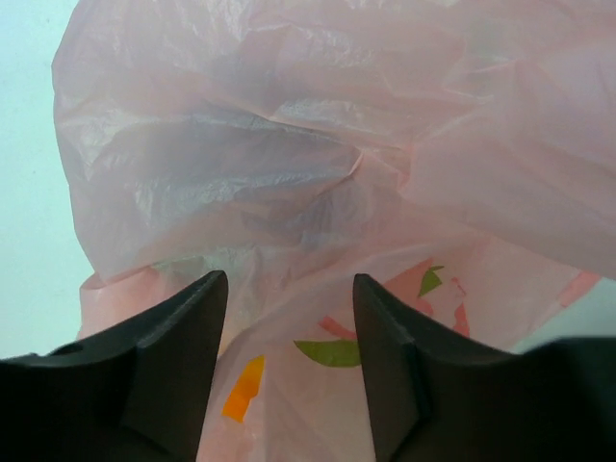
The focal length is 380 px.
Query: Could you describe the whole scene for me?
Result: A thin, wrinkled pink plastic bag fills most of the view, with green, orange and reddish printed shapes on its lower part. Two black gripper fingers reach in from the bottom left and bottom right. A plain, pale surface shows around the edges of the bag.
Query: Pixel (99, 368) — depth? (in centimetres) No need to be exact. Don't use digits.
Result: six centimetres
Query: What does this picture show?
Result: It shows a crumpled, translucent pale pink plastic bag lying on a pale surface, with two dark gripper fingers in front of it.
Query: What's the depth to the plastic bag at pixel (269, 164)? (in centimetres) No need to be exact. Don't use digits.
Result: twenty-three centimetres
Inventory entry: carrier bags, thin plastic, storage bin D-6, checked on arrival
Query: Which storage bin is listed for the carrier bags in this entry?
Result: The entry lists storage bin D-6.
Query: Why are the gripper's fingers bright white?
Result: They aren't white; the gripper's fingers are black.
